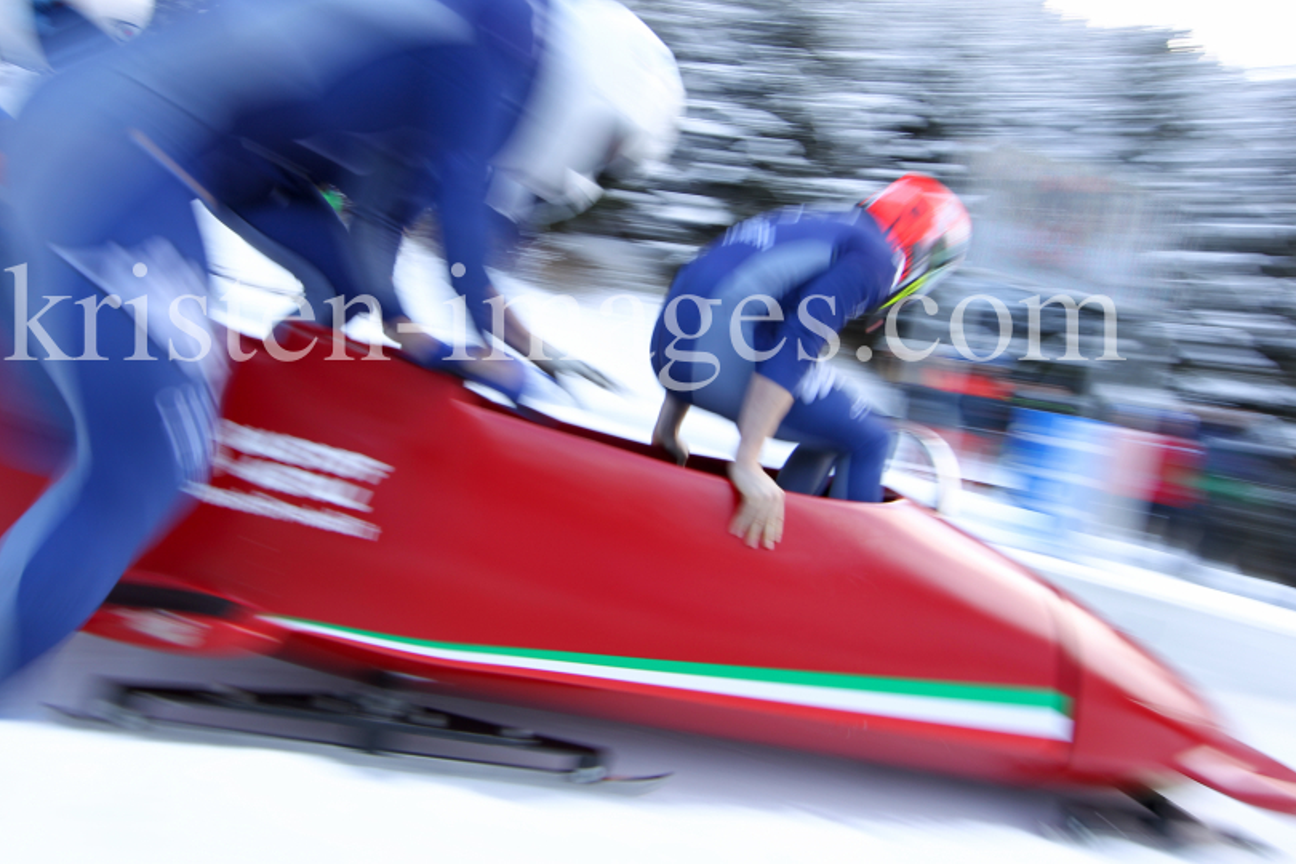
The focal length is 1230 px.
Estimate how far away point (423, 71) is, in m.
1.790
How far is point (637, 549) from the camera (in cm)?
196.3
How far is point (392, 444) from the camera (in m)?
1.929
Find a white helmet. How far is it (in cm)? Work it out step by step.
Location: (589, 106)
Endpoints: (519, 220), (637, 16)
Apparent size = √((637 - 519)² + (220 - 16)²) = 236 px
Real size ≈ 35.8 cm
Distance = focal length · real size / apparent size = 1230 · 35.8 / 236 = 186.6 cm
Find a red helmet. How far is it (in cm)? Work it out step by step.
Location: (920, 231)
Endpoints: (912, 175), (930, 288)
Apparent size = √((930 - 912)² + (288 - 175)²) = 114 px
Real size ≈ 20.9 cm
Distance = focal length · real size / apparent size = 1230 · 20.9 / 114 = 225.5 cm
